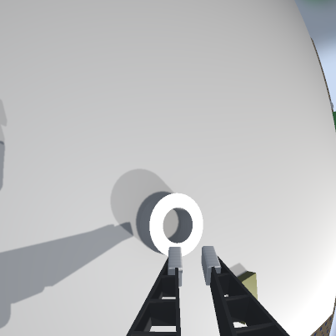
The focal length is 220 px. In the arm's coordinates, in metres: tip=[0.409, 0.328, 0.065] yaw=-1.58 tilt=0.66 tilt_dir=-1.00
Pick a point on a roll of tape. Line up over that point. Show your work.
Roll of tape: at (187, 219)
Where the gripper would land if lowered straight down: (139, 241)
Error right in the image: about 0.046 m
Error up in the image: about 0.019 m
Image right, in the arm's axes = (cos(yaw), sin(yaw)) = (cos(-1.58), sin(-1.58)) = (-0.009, -1.000)
Image up, in the arm's axes = (-sin(yaw), cos(yaw)) = (1.000, -0.009)
Move = error right * image right + error up * image up = 0.046 * (-0.009, -1.000) + 0.019 * (1.000, -0.009) = (0.019, -0.046) m
Target = tip + move = (0.409, 0.328) + (0.019, -0.046) = (0.428, 0.282) m
Distance to move = sqrt(0.019^2 + (-0.046)^2) = 0.050 m
Lined up already (within 0.02 m)? 0.050 >= 0.02, so no
